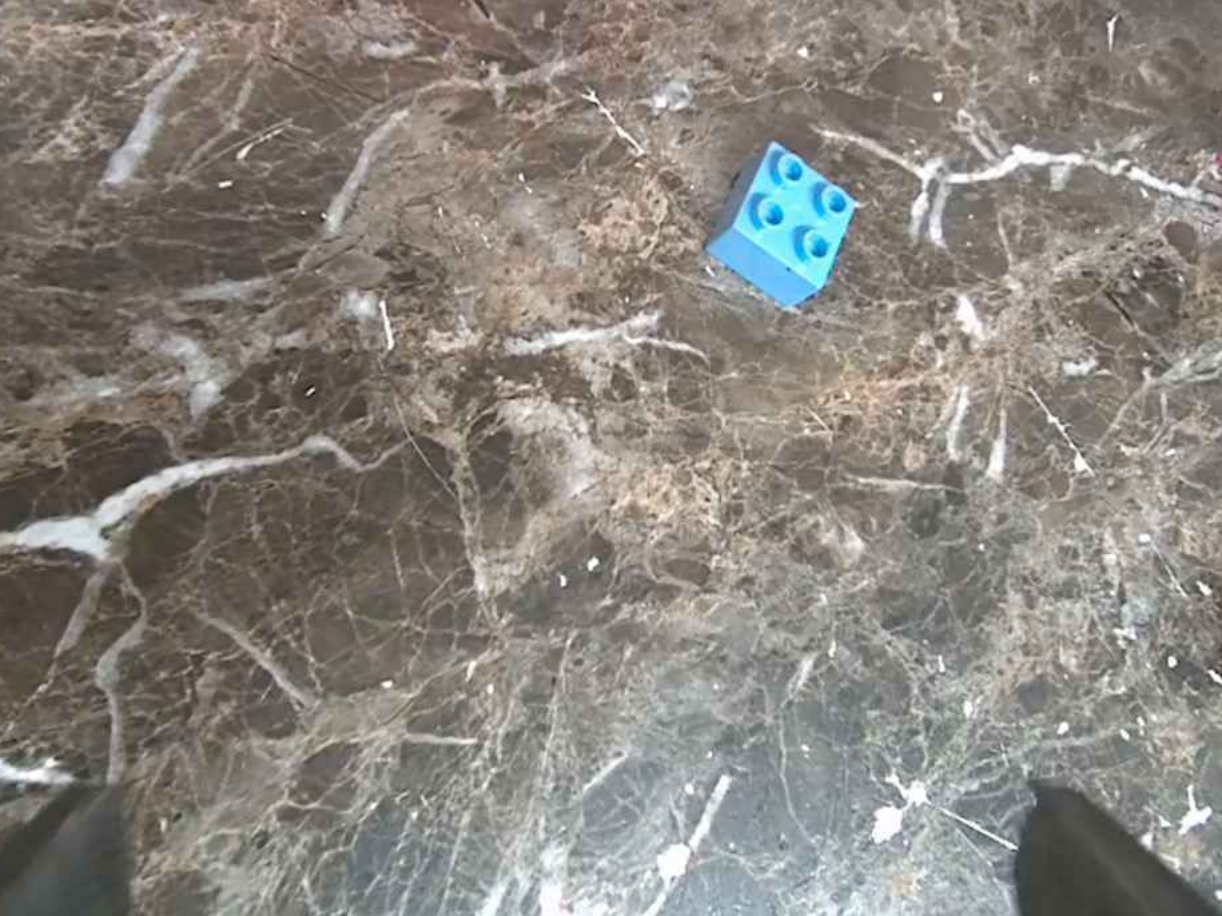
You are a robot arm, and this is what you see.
Give me the width of the light blue brick near (785,226), please. (Unit: mm) 37 millimeters
Could you estimate how far the light blue brick near (785,226) is from the camera (mm)? 262 millimeters
